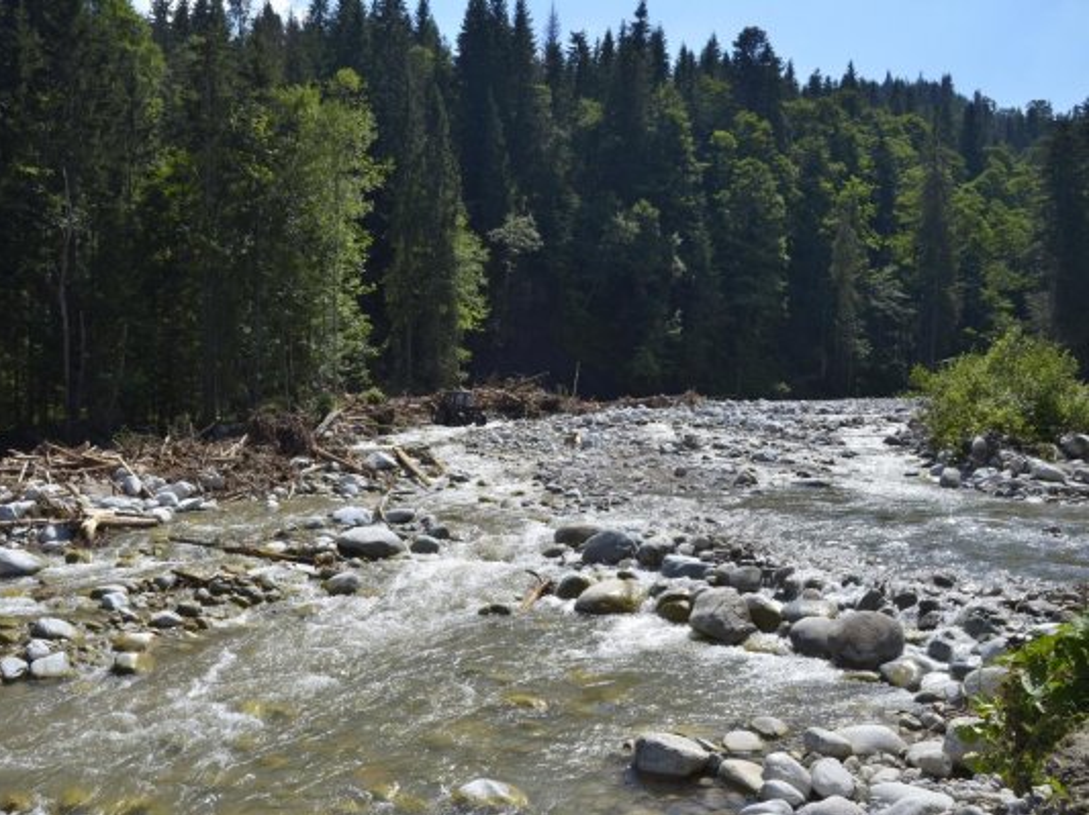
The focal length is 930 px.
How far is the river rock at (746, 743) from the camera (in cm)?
624.6
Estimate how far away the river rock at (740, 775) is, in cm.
573.4
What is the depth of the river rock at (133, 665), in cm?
790.2
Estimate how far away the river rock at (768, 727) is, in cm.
647.7
